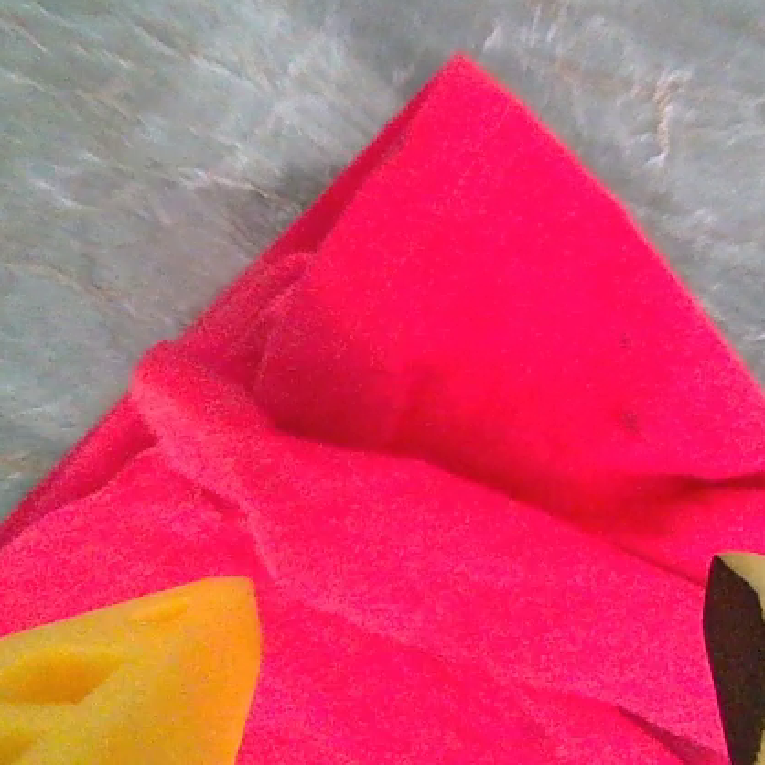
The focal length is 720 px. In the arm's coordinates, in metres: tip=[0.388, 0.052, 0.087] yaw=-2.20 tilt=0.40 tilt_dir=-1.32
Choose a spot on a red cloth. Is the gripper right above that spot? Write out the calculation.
Red cloth: at (473, 440)
Going straight down, the gripper lands at: (399, 437)
Gap right in the picture: about 0.018 m
Gap up in the picture: about -0.003 m
Picture right, in the arm's axes = (cos(yaw), sin(yaw)) = (cos(-2.20), sin(-2.20)) = (-0.589, -0.808)
Picture up, in the arm's axes = (-sin(yaw), cos(yaw)) = (0.808, -0.589)
Move = gap right * picture right + gap up * picture up = 0.018 * (-0.589, -0.808) + (-0.003) * (0.808, -0.589) = (-0.013, -0.013) m
New position = tip + move = (0.388, 0.052) + (-0.013, -0.013) = (0.375, 0.039) m
Length of the move = sqrt((-0.013)^2 + (-0.013)^2) = 0.018 m
Lined up (within 0.02 m)? 0.018 < 0.02, so yes
